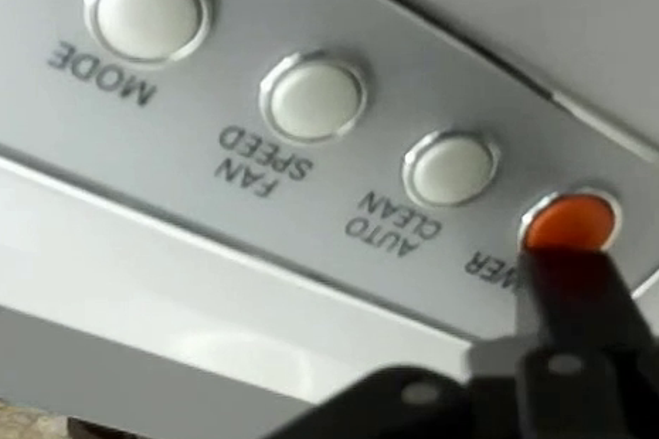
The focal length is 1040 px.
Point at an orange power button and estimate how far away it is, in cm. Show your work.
Position in the image: (574, 220)
Endpoints: (527, 222), (617, 222)
Apparent span = 617 - 527 = 90 px
Actual span ≈ 1.5 cm
Distance from the camera = focal length × actual span / apparent span = 1040 × 1.5 / 90 = 17.3 cm
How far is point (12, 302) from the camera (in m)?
0.16
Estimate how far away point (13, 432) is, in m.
0.71
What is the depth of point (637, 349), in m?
0.13
